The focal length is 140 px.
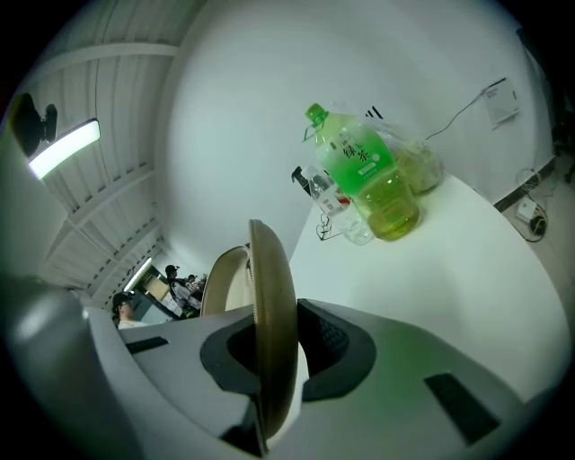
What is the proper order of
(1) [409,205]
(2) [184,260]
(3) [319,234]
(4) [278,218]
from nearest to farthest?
1. (1) [409,205]
2. (3) [319,234]
3. (4) [278,218]
4. (2) [184,260]

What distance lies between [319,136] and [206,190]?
63.87 inches

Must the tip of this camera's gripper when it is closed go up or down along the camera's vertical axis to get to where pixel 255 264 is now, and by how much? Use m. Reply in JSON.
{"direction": "up", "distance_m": 0.034}

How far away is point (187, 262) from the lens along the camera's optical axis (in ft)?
12.134

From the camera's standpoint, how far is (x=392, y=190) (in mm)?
192

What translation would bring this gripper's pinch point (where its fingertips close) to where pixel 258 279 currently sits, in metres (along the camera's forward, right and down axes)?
(-0.030, -0.012, -0.025)

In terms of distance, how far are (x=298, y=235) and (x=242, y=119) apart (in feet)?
3.749

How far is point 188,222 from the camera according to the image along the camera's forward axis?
2.032 metres

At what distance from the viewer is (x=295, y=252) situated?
0.587 m

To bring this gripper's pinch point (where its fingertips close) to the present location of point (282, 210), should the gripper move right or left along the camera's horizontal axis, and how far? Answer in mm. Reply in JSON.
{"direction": "left", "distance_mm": 63}

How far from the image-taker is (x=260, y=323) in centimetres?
6.7

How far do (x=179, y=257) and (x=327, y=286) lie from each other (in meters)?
4.940

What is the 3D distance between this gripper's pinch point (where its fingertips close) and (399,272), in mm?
223

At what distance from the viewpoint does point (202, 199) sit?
1524 mm

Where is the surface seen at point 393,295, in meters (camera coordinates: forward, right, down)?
(0.182, 0.173, 0.103)

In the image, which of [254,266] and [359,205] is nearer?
[254,266]

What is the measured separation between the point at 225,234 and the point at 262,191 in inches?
39.14

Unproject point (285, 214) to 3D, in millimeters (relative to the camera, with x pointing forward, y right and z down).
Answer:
(1272, -46, -178)

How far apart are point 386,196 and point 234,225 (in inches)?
65.90

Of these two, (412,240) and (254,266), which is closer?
(254,266)

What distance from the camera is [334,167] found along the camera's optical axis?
0.195 meters

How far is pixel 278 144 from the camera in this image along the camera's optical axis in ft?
2.841

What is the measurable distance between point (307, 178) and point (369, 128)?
0.150 m

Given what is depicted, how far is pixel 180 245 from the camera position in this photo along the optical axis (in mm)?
3025

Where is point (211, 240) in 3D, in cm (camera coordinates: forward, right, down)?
(209.3, -132.0, 12.2)

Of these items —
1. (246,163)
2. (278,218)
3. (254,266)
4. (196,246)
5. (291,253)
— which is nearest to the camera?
(254,266)

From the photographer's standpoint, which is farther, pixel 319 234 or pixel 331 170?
pixel 319 234
